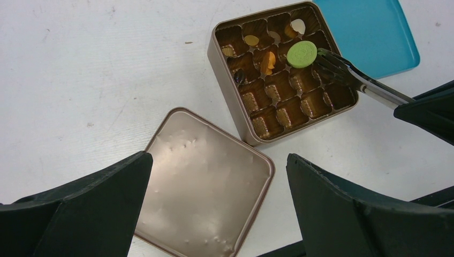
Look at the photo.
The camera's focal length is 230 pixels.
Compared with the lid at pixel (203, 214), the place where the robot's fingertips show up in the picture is higher.
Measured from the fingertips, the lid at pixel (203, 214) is 0.213 m away.
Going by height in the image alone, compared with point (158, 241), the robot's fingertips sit higher.
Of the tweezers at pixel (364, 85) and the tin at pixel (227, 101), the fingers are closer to the tin.
